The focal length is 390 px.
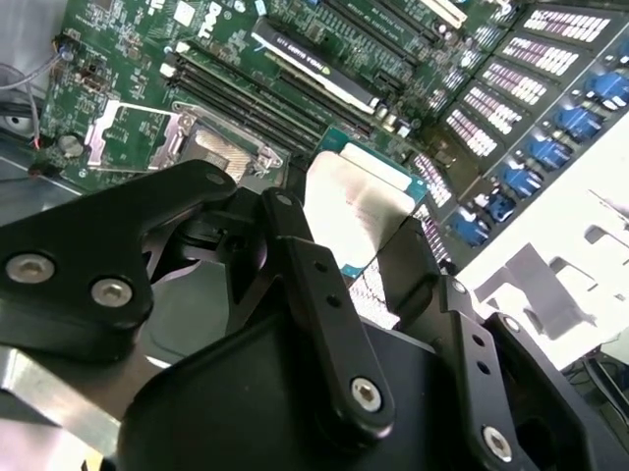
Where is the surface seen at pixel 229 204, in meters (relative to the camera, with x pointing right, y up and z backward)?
(-0.024, 0.008, -0.110)

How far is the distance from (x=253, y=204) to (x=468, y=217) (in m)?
0.171

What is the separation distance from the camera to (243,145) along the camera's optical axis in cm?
33.7

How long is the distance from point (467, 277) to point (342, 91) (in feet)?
0.446

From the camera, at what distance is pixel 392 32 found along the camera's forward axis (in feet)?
0.947

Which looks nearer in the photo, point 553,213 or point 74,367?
point 74,367

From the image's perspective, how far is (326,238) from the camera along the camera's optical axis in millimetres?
154

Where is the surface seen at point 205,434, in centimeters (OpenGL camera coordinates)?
(-1.5, -2.8, -5.5)

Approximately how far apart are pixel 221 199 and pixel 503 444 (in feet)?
0.274

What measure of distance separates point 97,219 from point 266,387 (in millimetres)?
47

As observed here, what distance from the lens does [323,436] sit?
0.062m

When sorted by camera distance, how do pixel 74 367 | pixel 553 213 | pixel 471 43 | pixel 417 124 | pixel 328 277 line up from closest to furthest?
1. pixel 74 367
2. pixel 328 277
3. pixel 553 213
4. pixel 471 43
5. pixel 417 124

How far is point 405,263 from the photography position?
140mm

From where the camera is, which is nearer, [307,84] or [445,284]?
[445,284]

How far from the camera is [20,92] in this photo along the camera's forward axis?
33.1 centimetres

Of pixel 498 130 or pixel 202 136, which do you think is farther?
pixel 202 136

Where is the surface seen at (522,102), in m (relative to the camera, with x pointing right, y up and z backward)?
(0.127, 0.080, -0.235)

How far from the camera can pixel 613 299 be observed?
461 mm

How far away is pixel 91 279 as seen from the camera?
0.214ft

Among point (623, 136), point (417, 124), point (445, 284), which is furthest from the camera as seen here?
point (417, 124)

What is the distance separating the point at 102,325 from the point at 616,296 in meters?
0.564

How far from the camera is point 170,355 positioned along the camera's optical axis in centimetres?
28.5

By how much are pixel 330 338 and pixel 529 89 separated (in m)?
0.233
